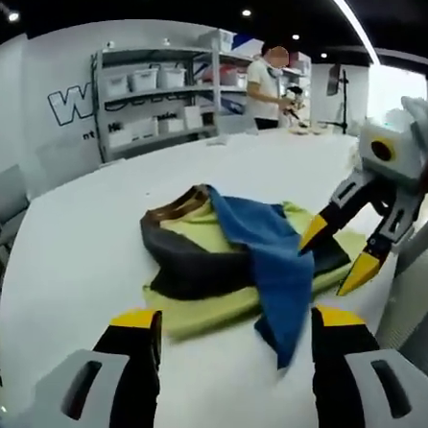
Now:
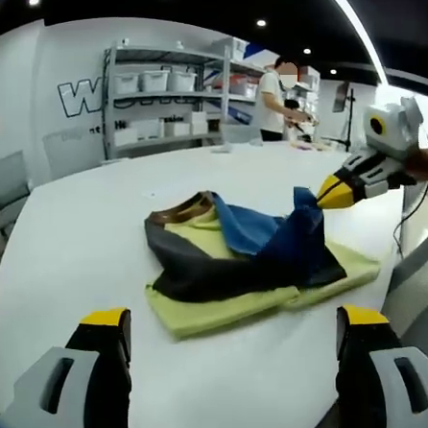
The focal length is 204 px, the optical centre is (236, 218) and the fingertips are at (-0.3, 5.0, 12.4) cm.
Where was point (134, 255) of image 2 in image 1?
[132, 257]
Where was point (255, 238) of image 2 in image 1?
[253, 228]
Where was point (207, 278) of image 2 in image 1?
[205, 274]
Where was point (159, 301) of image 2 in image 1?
[158, 302]
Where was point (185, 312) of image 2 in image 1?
[185, 310]
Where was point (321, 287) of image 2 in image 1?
[324, 274]
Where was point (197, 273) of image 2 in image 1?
[194, 270]
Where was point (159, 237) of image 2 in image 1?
[155, 236]
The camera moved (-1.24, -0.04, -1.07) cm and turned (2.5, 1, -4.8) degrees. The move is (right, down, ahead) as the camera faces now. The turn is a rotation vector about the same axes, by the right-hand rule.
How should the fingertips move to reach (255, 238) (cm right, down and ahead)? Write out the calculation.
Same point in image 1: (253, 228)
Lens distortion: small
With the camera's turn undone = (253, 228) rotated by (-2.5, -1, 4.8) degrees = (248, 238)
Disparity in x = 248 - 255 = -7 px, too small to triangulate
Depth by eye: about 36.1 cm
Right of the camera = (x - centre x) * depth / focal length = (255 - 236) * 36.1 / 204 = 3.4 cm
Down from the camera = (y - centre y) * depth / focal length = (238 - 218) * 36.1 / 204 = 3.5 cm
Offset = (right, down, depth) - fingertips = (3.4, 3.5, 36.1) - (-0.3, 5.0, 12.4) = (3.7, -1.5, 23.7) cm
Between the fingers? no
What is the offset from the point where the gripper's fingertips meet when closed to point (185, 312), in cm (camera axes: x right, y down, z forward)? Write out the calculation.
Same point in image 1: (185, 310)
Lens distortion: too large to triangulate
Depth by eye: about 22.7 cm
Right of the camera: about -6.3 cm
Down from the camera: about 11.6 cm
Offset = (right, down, depth) - fingertips = (-6.3, 11.6, 22.7) - (-0.3, 5.0, 12.4) = (-6.0, 6.6, 10.3) cm
Between the fingers? no
